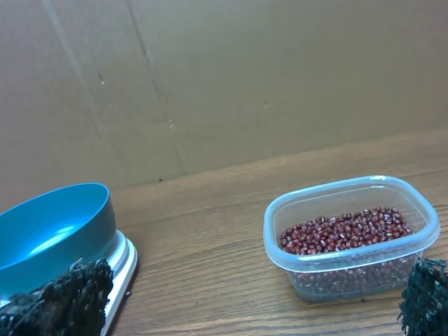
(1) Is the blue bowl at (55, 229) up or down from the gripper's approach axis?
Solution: To aim directly at the blue bowl at (55, 229), the end effector must shift, in its own frame, down.
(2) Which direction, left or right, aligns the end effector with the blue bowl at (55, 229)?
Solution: The blue bowl at (55, 229)? left.
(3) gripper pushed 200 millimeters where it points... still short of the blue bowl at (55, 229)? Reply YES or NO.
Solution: YES.
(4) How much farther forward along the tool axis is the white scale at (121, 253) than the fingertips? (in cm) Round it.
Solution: Roughly 22 centimeters ahead of the tips.
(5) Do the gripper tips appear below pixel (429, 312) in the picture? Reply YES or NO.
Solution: NO.
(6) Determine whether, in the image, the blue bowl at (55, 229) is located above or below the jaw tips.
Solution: In the image, the blue bowl at (55, 229) is above the jaw tips.
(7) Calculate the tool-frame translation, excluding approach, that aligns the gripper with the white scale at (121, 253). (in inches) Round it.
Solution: Shift 7 inches to the left and 7 inches down.
